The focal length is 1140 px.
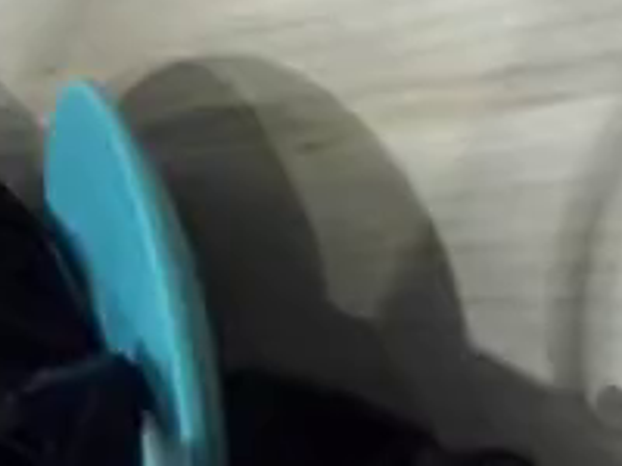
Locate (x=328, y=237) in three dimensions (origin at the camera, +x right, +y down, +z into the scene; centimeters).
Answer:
(0.3, 0.1, 20.6)

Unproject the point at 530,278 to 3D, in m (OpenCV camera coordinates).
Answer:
(0.033, 0.007, 0.181)

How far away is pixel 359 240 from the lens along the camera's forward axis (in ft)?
0.66

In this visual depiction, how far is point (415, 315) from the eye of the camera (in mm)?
197

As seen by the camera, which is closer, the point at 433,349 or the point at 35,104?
the point at 433,349

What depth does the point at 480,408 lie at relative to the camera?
0.628ft

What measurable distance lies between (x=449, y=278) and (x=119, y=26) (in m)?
0.09

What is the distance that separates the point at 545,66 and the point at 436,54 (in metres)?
0.02

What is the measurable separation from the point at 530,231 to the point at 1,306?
104 mm

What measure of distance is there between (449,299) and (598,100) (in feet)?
0.14

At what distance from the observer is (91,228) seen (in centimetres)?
21.4

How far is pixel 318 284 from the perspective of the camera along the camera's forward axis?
0.688ft

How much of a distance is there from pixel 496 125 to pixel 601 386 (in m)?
0.04

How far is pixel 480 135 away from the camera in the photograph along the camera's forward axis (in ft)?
0.60

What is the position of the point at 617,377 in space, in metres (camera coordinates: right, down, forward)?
(0.045, 0.022, 0.174)

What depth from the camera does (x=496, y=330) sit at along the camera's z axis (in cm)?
18.7

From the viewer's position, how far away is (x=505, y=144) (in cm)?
18.0

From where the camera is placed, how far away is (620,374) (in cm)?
17.4
